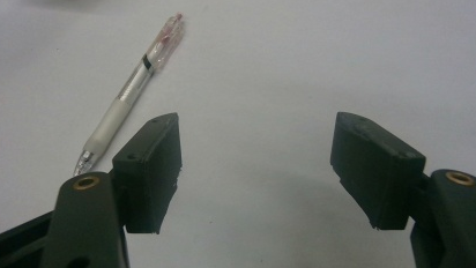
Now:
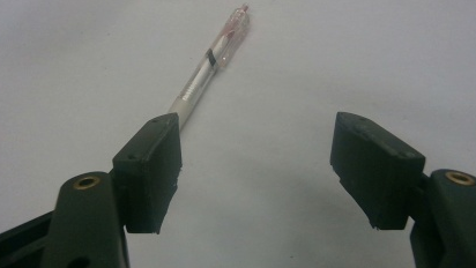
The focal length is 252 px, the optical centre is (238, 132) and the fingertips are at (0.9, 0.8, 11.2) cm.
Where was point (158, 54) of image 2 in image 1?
[101, 63]
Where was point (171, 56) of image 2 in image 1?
[113, 63]
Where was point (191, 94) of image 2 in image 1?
[128, 94]
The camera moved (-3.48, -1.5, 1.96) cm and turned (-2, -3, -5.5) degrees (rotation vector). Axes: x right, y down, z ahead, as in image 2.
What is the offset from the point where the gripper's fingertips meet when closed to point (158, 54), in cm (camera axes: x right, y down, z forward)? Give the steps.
Same point in image 1: (101, 63)
Lens distortion: small
Without the rotation = (101, 63) rotated by (2, 3, 5.5) degrees = (124, 43)
Shift in x = 124 − 158 = -34 px
Pixels from centre = 124 − 238 = -114 px
Depth = (focal length × move right − pixels from centre × move ahead) ÷ shift = (252 × (-3.48) − (-114) × 1.96) ÷ (-34) = (-876.96 − (-223.44)) ÷ (-34) = -653.52 ÷ (-34) = 19.2 cm
Right of the camera = (x − centre x) × depth ÷ focal length = (158 − 238) × 19.2 ÷ 252 = -6.1 cm
Down from the camera = (y − centre y) × depth ÷ focal length = (54 − 132) × 19.2 ÷ 252 = -5.9 cm
From the fingertips = (right, down, depth) − fingertips = (-6.1, -5.9, 19.2) − (0.9, 0.8, 11.2) = (-7.0, -6.7, 8.0) cm
Between the fingers? no
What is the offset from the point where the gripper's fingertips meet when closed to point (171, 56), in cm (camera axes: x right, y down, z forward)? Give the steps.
Same point in image 1: (113, 63)
Lens distortion: small
Without the rotation = (113, 63) rotated by (2, 3, 5.5) degrees = (135, 44)
Shift in x = 135 − 171 = -36 px
Pixels from centre = 135 − 238 = -103 px
Depth = (focal length × move right − pixels from centre × move ahead) ÷ shift = (252 × (-3.48) − (-103) × 1.96) ÷ (-36) = (-876.96 − (-201.88)) ÷ (-36) = -675.08 ÷ (-36) = 18.8 cm
Right of the camera = (x − centre x) × depth ÷ focal length = (171 − 238) × 18.8 ÷ 252 = -5.0 cm
Down from the camera = (y − centre y) × depth ÷ focal length = (56 − 132) × 18.8 ÷ 252 = -5.7 cm
From the fingertips = (right, down, depth) − fingertips = (-5.0, -5.7, 18.8) − (0.9, 0.8, 11.2) = (-5.9, -6.5, 7.6) cm
Between the fingers? no
